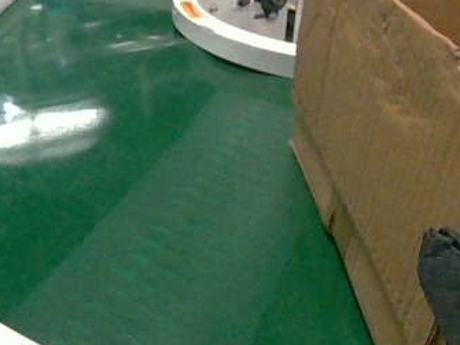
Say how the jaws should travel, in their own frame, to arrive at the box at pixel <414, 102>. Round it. right: 0.13 metres, down: 0.07 metres, forward: 0.18 metres
